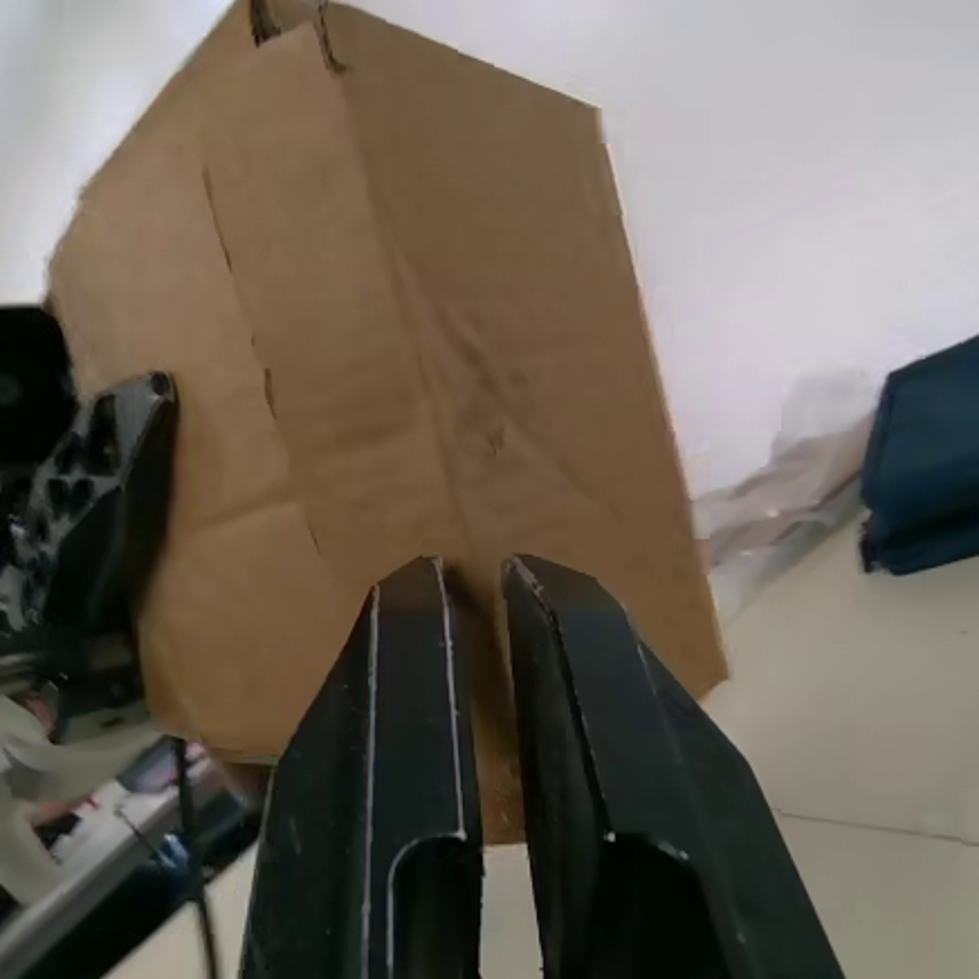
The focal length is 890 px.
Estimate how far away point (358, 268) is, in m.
0.101
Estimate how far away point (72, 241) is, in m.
0.159
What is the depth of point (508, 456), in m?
0.108
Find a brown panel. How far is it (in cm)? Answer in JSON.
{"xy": [400, 380], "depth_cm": 10.1}
